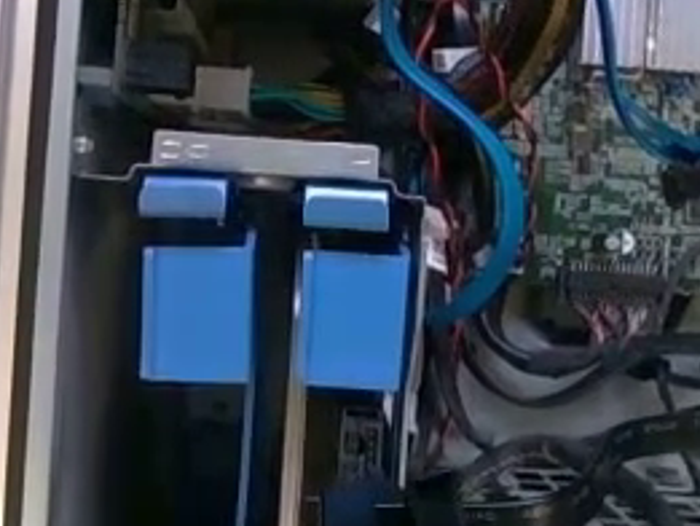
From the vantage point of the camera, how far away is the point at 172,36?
235 mm

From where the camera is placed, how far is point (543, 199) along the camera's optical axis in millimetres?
344

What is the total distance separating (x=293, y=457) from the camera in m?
0.211

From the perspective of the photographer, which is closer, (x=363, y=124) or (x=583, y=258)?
(x=363, y=124)

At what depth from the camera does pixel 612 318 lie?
0.344m

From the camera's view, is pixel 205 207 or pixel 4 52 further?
pixel 4 52

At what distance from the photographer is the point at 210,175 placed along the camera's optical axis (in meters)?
0.204

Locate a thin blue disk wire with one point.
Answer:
[481, 138]

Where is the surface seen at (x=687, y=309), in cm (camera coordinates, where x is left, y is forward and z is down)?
(-11.2, 36.0, 1.5)

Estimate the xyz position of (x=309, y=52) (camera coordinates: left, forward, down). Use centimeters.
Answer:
(1.3, 33.2, -6.6)

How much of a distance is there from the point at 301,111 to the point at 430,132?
3.4 cm

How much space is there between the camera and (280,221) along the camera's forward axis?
0.700 ft

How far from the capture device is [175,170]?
8.01 inches

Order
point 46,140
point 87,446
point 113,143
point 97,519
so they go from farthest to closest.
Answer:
1. point 97,519
2. point 87,446
3. point 113,143
4. point 46,140

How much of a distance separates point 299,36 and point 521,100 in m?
0.079

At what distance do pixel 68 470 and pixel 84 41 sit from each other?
90 millimetres

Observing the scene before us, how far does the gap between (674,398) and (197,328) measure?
0.695 ft

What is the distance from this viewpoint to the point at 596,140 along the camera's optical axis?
1.126 ft
